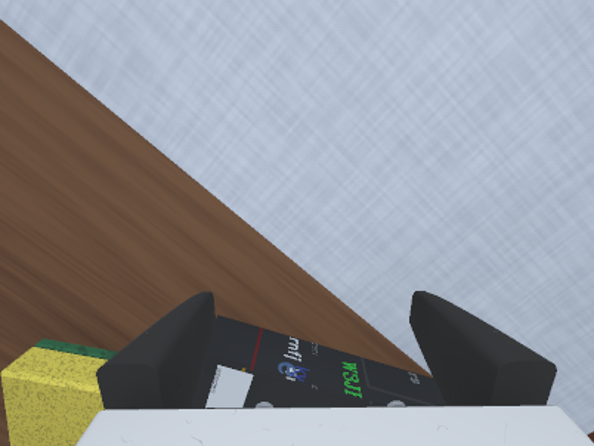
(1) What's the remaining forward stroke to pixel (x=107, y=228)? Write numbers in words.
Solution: Two centimetres
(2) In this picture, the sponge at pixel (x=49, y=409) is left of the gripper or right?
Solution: Left
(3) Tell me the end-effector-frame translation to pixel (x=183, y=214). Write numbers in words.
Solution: Six centimetres left, four centimetres up, two centimetres forward
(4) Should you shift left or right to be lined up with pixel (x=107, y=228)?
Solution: Left
